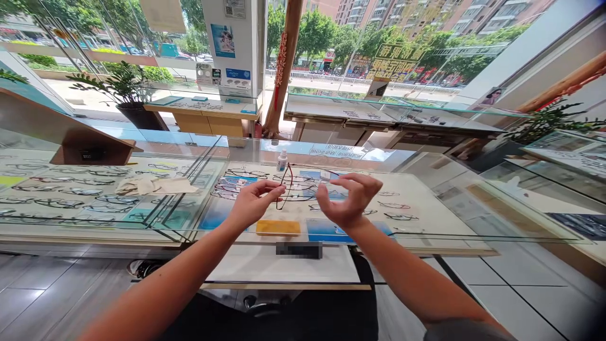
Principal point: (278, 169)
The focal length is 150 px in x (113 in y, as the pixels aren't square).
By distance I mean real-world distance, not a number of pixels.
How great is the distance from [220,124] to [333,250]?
1957 mm

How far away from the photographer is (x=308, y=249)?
538 millimetres

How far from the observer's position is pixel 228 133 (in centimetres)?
201.3

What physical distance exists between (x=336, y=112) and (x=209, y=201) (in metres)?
2.122

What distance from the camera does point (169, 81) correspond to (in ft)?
24.200

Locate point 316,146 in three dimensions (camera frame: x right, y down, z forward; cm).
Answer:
(75.8, -62.0, 293.8)

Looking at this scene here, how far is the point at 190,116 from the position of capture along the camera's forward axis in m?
1.785

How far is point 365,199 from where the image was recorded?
0.233 metres

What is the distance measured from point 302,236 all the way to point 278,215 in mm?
131

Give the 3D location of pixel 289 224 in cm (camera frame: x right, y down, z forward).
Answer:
(4.2, 27.0, 55.4)

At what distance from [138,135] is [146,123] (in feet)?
6.561

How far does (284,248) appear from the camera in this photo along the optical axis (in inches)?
20.79

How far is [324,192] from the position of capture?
266 millimetres

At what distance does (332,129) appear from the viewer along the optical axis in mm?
2095

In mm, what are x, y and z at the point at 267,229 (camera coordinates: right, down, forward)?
(-38, 280, 521)

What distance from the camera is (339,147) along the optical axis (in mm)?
3212
